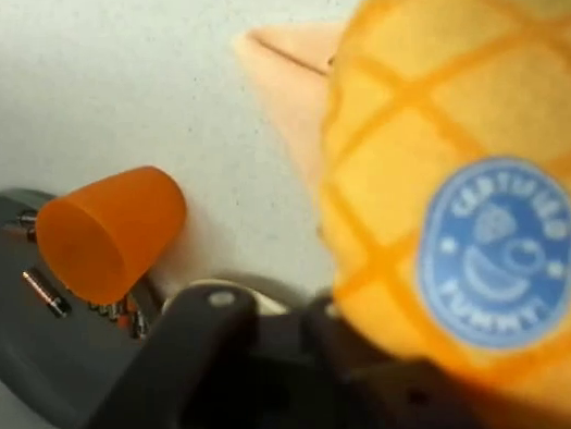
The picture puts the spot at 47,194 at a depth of 65.7 centimetres.
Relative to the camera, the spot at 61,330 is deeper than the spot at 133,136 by 14.4 centimetres.
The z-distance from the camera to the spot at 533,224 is 10.4 centimetres.
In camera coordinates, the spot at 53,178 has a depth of 64.4 centimetres.
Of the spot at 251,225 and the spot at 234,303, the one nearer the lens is the spot at 234,303.
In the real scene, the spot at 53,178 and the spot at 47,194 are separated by 2.0 centimetres, point to point.
